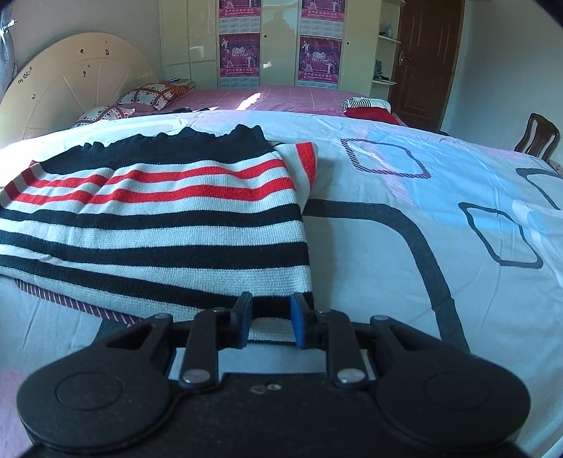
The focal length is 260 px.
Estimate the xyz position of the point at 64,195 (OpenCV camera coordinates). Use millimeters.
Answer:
(-237, -51, 222)

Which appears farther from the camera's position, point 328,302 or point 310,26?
point 310,26

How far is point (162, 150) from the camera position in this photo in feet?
1.059

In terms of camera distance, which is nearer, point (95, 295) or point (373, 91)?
point (95, 295)

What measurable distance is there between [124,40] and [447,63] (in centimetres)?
342.4

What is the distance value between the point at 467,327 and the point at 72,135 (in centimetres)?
74.1

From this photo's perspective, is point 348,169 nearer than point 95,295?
No

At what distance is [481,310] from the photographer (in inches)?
6.35

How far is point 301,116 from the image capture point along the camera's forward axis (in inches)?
17.69

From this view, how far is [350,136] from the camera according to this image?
0.391 meters

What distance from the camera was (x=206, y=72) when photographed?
2188mm

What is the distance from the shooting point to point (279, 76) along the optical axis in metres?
2.216

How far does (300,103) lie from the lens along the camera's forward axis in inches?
54.85

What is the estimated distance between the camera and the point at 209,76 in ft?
7.279

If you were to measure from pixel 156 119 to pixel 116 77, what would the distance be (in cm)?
165.9

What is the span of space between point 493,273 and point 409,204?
119 millimetres

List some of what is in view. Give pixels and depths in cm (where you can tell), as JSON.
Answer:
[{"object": "pink bed", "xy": [282, 97], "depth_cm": 150.9}, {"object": "cream headboard", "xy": [77, 81], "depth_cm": 104.0}, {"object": "sheet", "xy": [405, 282], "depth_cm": 18.4}, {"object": "wooden chair", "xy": [537, 135]}]

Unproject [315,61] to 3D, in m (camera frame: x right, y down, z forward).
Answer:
(0.367, -1.706, 2.076)
